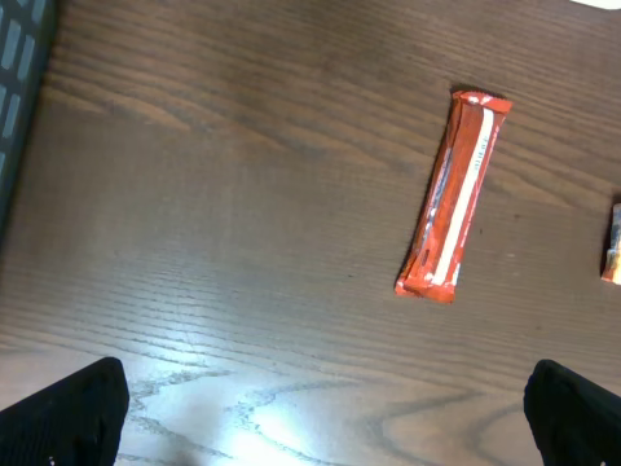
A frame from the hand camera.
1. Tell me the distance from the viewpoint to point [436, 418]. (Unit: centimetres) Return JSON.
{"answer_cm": 37.2}
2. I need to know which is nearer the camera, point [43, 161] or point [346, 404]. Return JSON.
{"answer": "point [43, 161]"}
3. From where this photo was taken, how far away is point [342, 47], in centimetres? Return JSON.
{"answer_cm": 34.0}
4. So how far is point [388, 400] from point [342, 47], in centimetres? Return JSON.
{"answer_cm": 30.1}
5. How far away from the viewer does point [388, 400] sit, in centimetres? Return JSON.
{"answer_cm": 36.3}
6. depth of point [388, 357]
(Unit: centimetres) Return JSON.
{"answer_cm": 36.1}
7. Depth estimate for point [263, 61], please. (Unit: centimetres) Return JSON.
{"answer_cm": 33.0}
